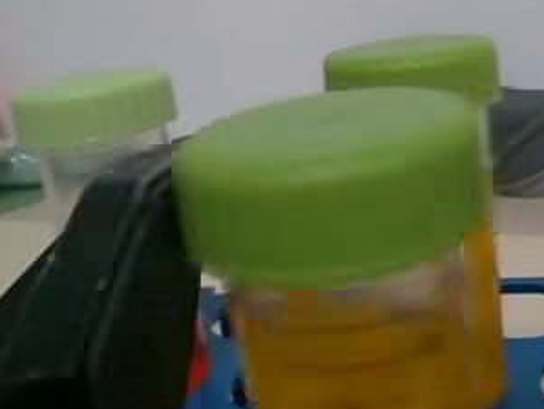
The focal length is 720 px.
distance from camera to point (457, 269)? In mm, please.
Around 81 mm.
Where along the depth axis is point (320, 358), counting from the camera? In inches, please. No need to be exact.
Looks like 3 in.
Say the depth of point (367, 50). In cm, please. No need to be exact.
Estimated at 13 cm.
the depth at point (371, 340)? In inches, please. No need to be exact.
Around 3 in.
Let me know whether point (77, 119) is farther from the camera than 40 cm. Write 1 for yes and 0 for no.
0
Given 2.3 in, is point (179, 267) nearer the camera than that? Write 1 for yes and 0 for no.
0
